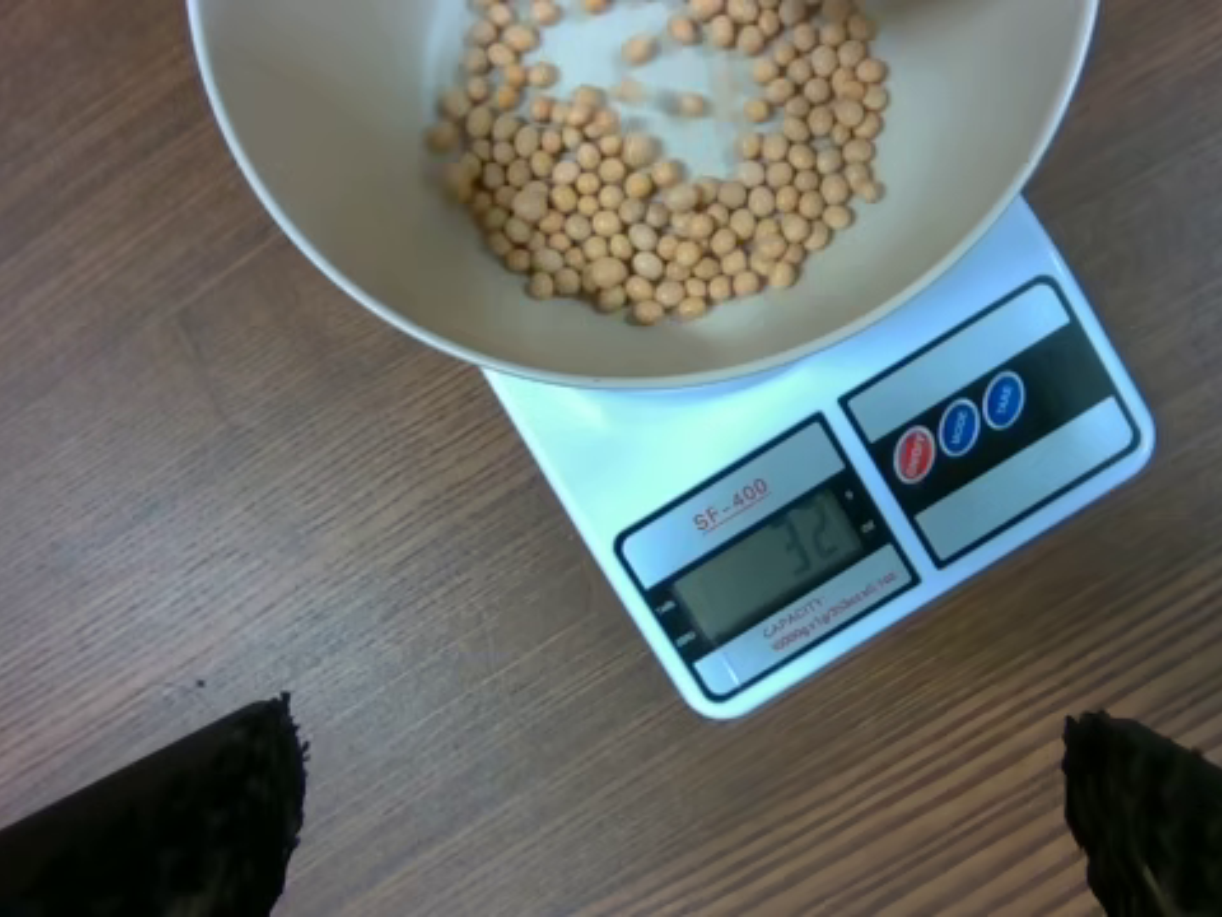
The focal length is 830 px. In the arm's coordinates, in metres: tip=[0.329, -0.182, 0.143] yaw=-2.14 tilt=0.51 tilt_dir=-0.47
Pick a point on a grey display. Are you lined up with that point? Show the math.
Grey display: at (800, 546)
Spot straight below the gripper: (726, 606)
Error right in the picture ≈ 0.021 m
Error up in the picture ≈ 0.017 m
Picture right, in the arm's axes = (cos(yaw), sin(yaw)) = (cos(-2.14), sin(-2.14)) = (-0.539, -0.842)
Picture up, in the arm's axes = (-sin(yaw), cos(yaw)) = (0.842, -0.539)
Move = error right × picture right + error up × picture up = 0.021 × (-0.539, -0.842) + 0.017 × (0.842, -0.539) = (0.003, -0.027) m
Target = tip + move = (0.329, -0.182) + (0.003, -0.027) = (0.332, -0.209) m
Length of the move = √(0.003² + (-0.027)²) = 0.027 m
Lined up (within 0.02 m)? 0.027 ≥ 0.02, so no
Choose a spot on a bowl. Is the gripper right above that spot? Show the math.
Bowl: at (327, 72)
Spot straight below the gripper: (726, 606)
Error right in the picture ≈ -0.086 m
Error up in the picture ≈ 0.122 m
Picture right, in the arm's axes = (cos(yaw), sin(yaw)) = (cos(-2.14), sin(-2.14)) = (-0.539, -0.842)
Picture up, in the arm's axes = (-sin(yaw), cos(yaw)) = (0.842, -0.539)
Move = error right × picture right + error up × picture up = -0.086 × (-0.539, -0.842) + 0.122 × (0.842, -0.539) = (0.149, 0.007) m
Target = tip + move = (0.329, -0.182) + (0.149, 0.007) = (0.478, -0.175) m
Length of the move = √(0.149² + 0.007²) = 0.149 m
Lined up (within 0.02 m)? 0.149 ≥ 0.02, so no
